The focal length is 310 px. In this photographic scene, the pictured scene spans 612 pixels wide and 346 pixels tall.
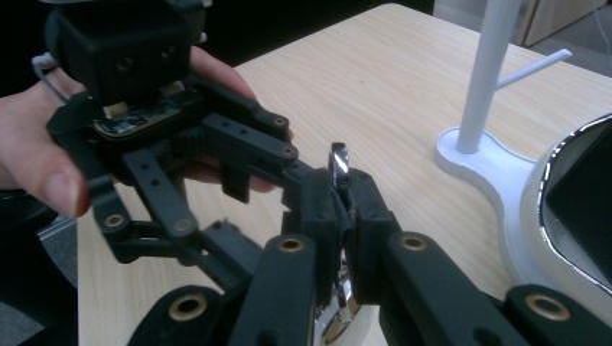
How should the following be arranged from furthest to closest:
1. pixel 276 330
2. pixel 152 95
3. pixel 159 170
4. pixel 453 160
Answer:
1. pixel 453 160
2. pixel 152 95
3. pixel 159 170
4. pixel 276 330

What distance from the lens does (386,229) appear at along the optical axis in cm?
7.7

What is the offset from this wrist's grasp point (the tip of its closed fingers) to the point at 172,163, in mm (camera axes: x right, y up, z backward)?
(-74, 11, -42)

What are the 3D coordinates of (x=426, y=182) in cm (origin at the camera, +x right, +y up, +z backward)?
(11.6, -0.9, -30.1)

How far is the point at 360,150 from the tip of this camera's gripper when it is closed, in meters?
0.240

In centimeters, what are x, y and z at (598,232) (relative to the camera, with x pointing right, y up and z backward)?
(19.1, -3.9, -20.3)

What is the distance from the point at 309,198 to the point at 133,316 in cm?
25.3

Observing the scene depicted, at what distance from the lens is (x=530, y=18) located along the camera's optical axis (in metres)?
1.300

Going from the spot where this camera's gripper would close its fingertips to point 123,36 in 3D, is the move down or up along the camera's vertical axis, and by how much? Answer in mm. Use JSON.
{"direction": "up", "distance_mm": 61}

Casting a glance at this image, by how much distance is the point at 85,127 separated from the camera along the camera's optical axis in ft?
0.454

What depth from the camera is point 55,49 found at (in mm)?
133

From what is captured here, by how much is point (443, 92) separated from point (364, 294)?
36.5cm

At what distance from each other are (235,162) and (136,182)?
50mm

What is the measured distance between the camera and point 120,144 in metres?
0.135

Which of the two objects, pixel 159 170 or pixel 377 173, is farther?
pixel 377 173

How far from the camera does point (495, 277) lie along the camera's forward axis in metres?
0.234

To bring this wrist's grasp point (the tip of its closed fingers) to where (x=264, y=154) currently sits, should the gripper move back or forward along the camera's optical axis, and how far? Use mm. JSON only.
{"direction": "forward", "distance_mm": 34}

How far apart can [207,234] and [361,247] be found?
0.048 meters

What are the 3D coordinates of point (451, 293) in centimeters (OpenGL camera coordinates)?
(2.6, -2.2, -5.6)

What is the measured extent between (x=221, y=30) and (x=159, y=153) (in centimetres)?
49.5

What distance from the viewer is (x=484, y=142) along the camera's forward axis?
30.5 cm

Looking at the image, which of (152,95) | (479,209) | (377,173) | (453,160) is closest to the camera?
(152,95)

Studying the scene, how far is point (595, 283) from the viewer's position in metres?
0.156

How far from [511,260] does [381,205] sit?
203 mm

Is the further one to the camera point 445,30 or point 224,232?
point 445,30

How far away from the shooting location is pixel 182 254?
0.111 meters

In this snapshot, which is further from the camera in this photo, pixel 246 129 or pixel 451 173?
pixel 451 173
